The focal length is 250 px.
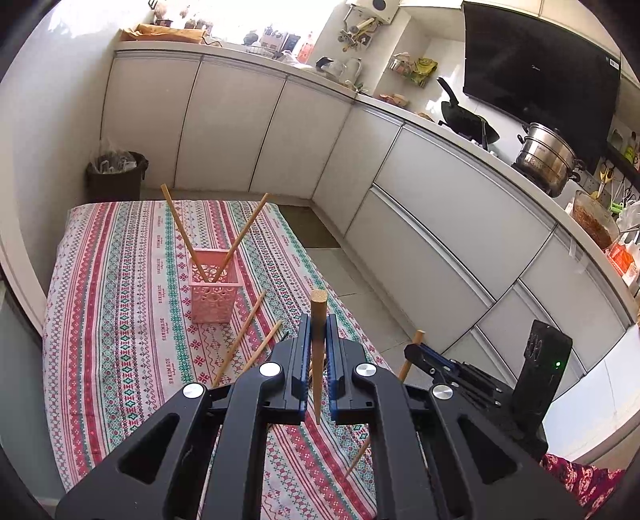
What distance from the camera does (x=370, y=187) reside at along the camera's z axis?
3.556 feet

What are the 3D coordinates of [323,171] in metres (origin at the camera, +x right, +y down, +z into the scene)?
(0.021, -0.526, 1.360)

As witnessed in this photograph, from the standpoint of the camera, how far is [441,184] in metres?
0.789

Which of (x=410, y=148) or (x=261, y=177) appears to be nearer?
(x=410, y=148)

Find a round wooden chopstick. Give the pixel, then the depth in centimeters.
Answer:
(318, 360), 12.6 centimeters

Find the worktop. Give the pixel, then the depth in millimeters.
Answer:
[120, 256], 365 millimeters

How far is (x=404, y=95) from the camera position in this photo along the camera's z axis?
140.0 cm

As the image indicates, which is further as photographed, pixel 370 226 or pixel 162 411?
pixel 370 226

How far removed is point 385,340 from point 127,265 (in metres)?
0.899

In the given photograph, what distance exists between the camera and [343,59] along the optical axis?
4.295 ft

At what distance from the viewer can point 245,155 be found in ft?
3.532

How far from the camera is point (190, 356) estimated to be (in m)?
0.310

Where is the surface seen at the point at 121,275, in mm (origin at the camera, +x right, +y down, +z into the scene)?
(-363, 24, 342)

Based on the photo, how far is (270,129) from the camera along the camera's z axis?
40.95 inches

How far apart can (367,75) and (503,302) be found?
161.7cm

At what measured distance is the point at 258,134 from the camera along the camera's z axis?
1030mm

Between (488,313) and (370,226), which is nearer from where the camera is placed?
(488,313)

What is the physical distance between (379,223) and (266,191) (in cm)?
63.8

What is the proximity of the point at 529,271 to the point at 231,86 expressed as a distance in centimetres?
129.3
